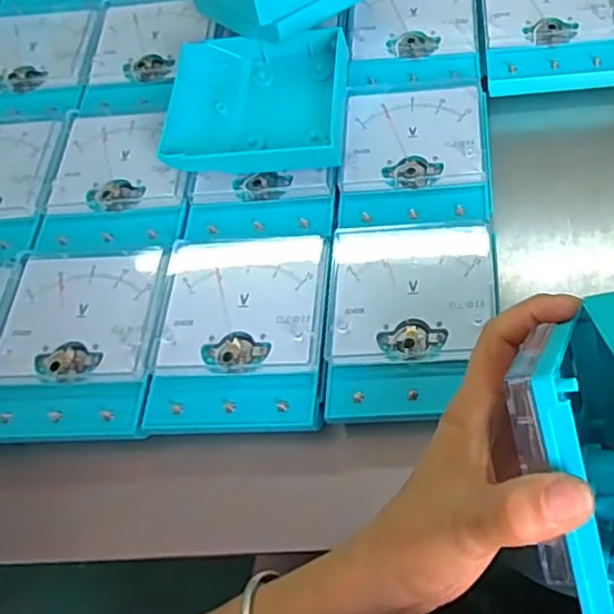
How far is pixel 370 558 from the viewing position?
27.6 centimetres

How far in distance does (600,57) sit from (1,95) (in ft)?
1.476

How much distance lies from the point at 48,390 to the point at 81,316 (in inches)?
1.79

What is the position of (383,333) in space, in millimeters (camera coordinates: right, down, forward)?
(48, 13, 364)

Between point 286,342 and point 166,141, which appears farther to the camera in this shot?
point 166,141

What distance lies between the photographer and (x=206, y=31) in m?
0.495

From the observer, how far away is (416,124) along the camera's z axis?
0.410 m

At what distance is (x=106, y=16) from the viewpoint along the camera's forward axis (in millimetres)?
529

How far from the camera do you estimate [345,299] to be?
37.7 cm

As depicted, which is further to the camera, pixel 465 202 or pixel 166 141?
pixel 166 141

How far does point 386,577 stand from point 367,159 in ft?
0.825

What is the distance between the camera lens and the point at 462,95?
405 mm

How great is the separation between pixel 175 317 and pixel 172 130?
0.407ft

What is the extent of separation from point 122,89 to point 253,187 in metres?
0.151

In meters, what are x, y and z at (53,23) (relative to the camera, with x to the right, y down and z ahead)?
(-0.196, -0.235, 0.545)

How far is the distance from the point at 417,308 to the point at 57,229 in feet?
0.837

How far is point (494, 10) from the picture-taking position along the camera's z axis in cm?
42.2

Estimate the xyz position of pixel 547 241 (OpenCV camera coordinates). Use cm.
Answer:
(16.1, -4.3, 38.4)

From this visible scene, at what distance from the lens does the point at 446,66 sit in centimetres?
42.3

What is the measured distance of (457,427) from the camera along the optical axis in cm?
27.1
